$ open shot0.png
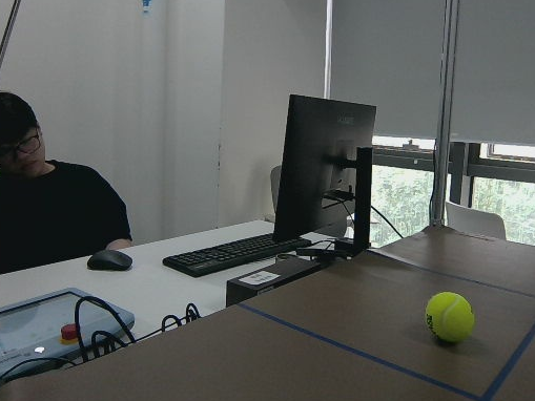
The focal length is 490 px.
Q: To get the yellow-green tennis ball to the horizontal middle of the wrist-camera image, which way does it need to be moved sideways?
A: Left.
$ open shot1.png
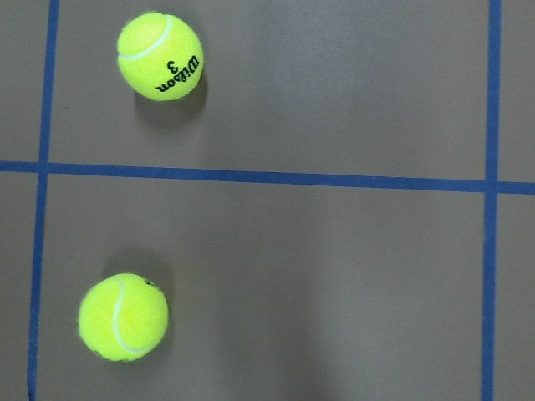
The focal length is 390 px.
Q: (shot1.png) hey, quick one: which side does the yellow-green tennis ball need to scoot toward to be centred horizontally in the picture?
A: Right.
